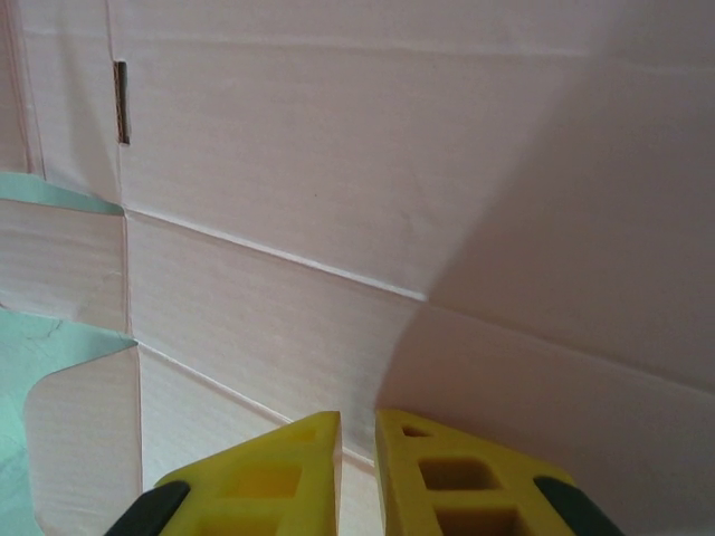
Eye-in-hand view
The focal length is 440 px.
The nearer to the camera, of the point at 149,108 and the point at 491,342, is the point at 491,342.
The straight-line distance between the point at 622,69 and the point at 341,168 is 4.8 cm.
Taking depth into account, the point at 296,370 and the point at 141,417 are 6.9 cm apart.
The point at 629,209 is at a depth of 6.3 cm.
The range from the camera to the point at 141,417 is 13.8 cm.
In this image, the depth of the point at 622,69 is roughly 6.0 cm.
